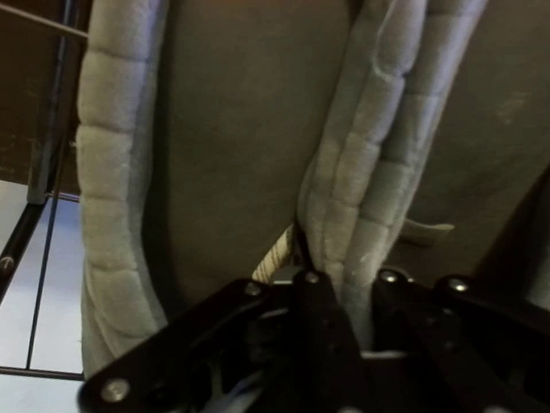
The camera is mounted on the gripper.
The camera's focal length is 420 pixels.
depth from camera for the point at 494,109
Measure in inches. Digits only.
5.3

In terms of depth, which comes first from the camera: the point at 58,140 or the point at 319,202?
point at 319,202

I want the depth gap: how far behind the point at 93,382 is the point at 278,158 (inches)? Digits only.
1.9

